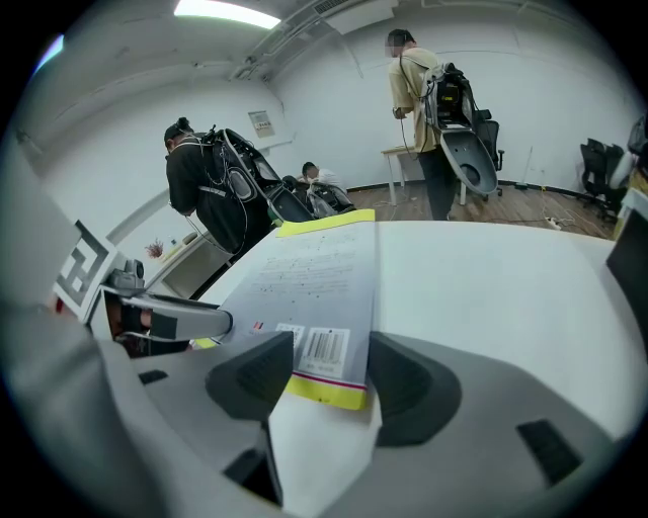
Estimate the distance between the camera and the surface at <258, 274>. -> 7.6 inches.
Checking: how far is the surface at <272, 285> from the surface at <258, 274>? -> 1.6 inches.
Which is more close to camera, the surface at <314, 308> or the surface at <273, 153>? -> The surface at <314, 308>.
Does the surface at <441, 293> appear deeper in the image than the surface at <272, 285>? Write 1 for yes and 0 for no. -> 0
